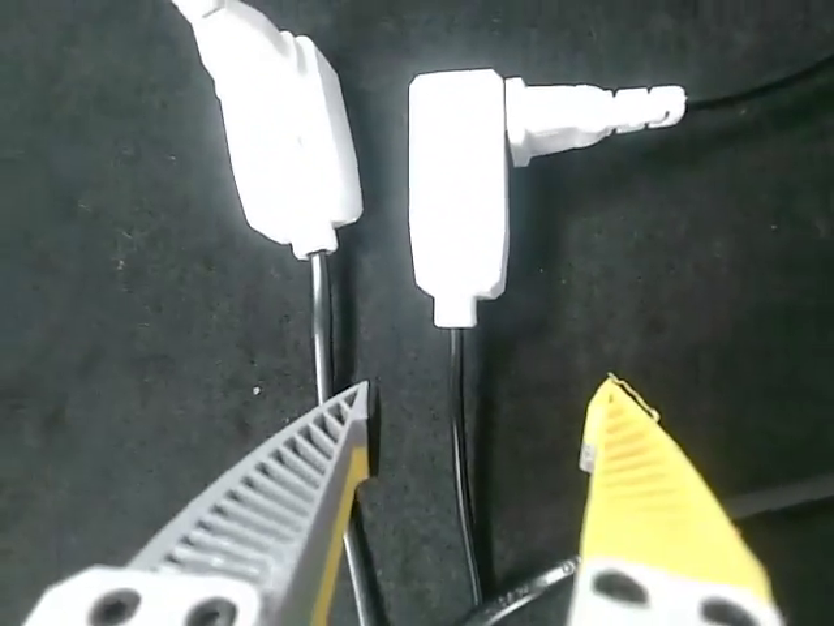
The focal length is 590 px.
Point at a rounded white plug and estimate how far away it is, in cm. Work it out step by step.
Location: (280, 125)
Edges: (227, 134), (341, 95)
Apparent size = √((341 − 227)² + (134 − 95)²) = 120 px
Physical size ≈ 3.0 cm
Depth = focal length × physical size ÷ apparent size = 590 × 3.0 ÷ 120 = 14.8 cm
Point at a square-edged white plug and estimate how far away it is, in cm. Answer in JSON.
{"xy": [458, 183], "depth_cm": 12.1}
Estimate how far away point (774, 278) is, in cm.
12.5
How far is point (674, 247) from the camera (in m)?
0.13
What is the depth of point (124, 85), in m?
0.17
